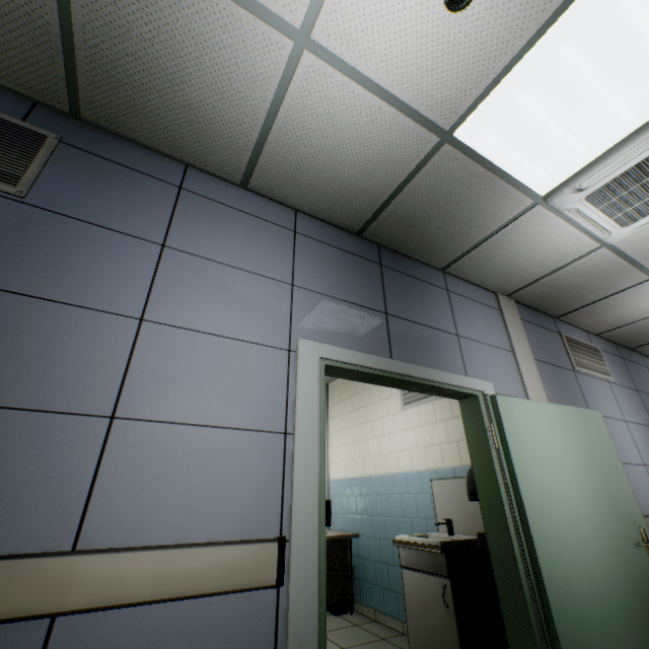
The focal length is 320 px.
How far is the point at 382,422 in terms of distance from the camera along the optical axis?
4.67 m

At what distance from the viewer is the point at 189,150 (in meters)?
2.10

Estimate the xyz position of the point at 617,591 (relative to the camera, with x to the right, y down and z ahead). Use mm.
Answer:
(2071, 1891, 2297)

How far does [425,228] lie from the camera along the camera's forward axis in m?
2.71

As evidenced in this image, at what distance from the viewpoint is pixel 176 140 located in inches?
80.2

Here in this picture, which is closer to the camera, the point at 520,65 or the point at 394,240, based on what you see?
the point at 520,65

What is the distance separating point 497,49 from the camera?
163 cm

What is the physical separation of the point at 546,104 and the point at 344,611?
18.3 feet

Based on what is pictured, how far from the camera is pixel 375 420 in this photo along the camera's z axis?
190 inches

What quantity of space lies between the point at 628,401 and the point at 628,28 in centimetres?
431

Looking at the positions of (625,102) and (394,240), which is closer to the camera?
(625,102)

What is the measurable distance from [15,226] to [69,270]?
30 centimetres

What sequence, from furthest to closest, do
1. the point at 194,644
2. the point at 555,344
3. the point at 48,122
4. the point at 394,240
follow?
1. the point at 555,344
2. the point at 394,240
3. the point at 48,122
4. the point at 194,644

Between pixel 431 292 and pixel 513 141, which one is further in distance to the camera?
pixel 431 292

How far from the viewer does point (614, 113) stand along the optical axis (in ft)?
6.25

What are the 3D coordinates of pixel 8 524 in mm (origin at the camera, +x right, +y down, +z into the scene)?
(-1105, 700, 1135)

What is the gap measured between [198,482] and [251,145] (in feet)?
6.40

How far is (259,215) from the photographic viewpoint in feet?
7.68

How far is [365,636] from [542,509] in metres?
2.58

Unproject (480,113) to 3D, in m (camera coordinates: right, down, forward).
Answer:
(0.91, -1.24, 1.90)

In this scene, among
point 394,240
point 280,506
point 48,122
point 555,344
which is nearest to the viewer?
point 280,506

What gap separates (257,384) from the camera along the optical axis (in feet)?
5.90

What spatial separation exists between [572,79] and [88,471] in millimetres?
3011
